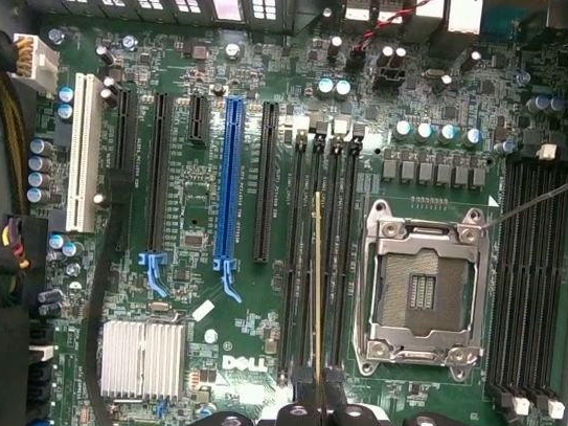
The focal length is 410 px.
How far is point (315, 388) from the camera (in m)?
0.13
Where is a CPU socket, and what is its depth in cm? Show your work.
Position in the image: (425, 269)
Edges: (416, 364), (426, 220)
Size in the image = sqrt((426 - 416)^2 + (364 - 220)^2) = 144 px
Actual size: about 8.3 cm
Distance from the camera = focal length * actual size / size in the image = 410 * 8.3 / 144 = 23.6 cm
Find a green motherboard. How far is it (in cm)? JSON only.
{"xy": [241, 355], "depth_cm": 24.2}
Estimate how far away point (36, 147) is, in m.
0.23
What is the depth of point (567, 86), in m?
0.24
